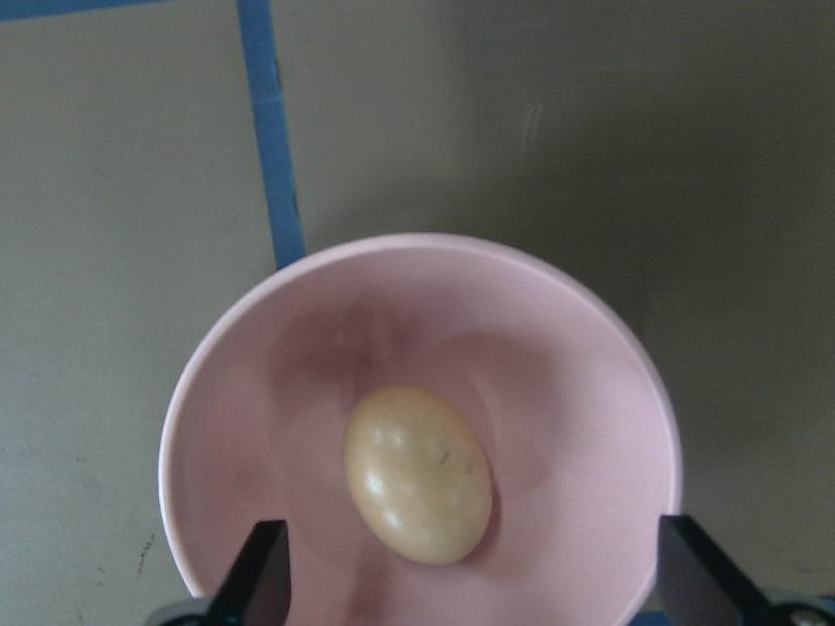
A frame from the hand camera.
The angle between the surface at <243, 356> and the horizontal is 68°.
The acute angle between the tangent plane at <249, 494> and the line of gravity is 26°.
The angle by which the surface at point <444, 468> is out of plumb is 71°.
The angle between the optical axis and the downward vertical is 11°.
